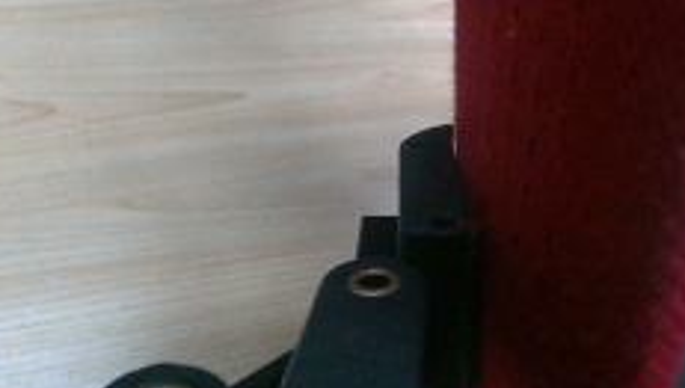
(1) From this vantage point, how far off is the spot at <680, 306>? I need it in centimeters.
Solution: 5 centimeters
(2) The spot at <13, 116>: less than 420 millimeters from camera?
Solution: yes
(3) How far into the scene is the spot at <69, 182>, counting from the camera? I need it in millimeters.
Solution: 228 millimeters
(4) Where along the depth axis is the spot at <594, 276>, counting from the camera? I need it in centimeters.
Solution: 6 centimeters
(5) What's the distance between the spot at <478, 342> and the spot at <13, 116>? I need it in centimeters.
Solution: 21 centimeters
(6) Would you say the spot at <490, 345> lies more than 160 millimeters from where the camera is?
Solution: no
